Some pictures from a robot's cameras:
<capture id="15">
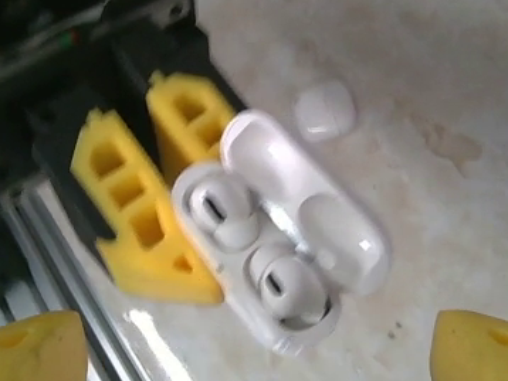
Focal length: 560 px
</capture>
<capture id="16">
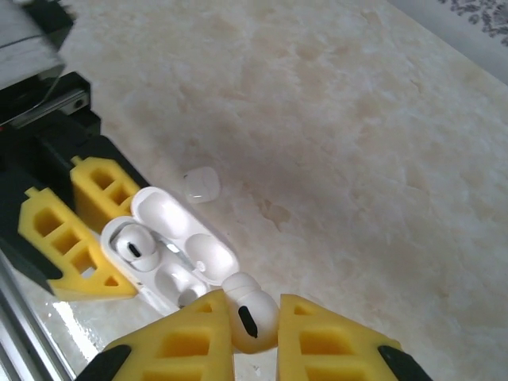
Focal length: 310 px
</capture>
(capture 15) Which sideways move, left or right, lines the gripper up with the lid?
right

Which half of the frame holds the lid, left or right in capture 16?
left

